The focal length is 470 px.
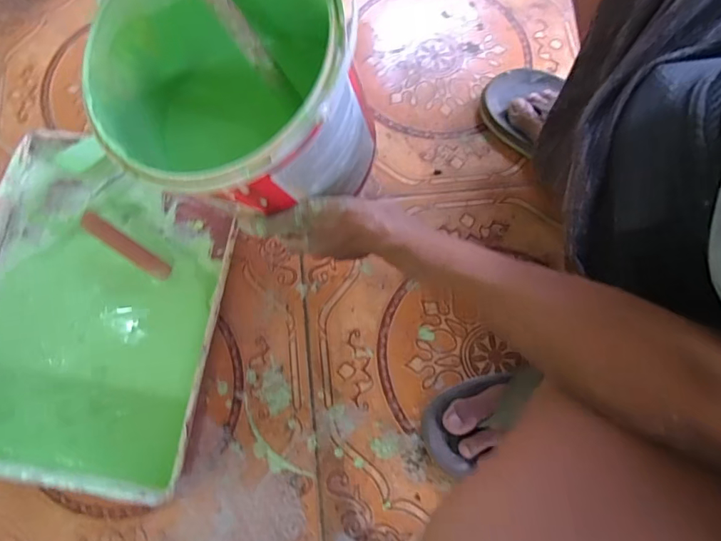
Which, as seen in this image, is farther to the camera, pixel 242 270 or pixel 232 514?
pixel 242 270

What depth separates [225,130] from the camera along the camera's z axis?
0.42m

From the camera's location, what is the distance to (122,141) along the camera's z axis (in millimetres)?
315

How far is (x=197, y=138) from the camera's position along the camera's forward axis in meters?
0.40

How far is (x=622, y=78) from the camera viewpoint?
1.144 feet

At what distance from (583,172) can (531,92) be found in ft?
0.97

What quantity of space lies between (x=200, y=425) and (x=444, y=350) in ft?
0.90

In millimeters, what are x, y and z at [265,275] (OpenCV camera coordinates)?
(-112, 6, 540)

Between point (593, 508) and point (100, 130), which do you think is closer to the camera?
point (593, 508)

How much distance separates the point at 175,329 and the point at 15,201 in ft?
0.78

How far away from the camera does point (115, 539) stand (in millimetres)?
451

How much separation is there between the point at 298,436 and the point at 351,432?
56 millimetres

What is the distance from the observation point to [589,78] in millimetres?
419

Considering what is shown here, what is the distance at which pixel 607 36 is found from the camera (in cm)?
38.4

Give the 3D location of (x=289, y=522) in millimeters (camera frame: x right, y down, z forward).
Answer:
(-73, 252, 466)

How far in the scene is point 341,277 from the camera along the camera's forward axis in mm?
544

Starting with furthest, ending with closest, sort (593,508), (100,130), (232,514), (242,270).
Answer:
(242,270)
(232,514)
(100,130)
(593,508)

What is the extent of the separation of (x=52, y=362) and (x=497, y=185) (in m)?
0.55

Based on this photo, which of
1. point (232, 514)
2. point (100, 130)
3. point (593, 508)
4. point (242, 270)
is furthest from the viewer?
point (242, 270)

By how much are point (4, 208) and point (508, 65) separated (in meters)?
0.64

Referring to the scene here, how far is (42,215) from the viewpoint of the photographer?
514 mm

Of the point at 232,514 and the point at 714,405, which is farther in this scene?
the point at 232,514

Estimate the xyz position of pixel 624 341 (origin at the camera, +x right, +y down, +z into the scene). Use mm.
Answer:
(143, 39, 269)
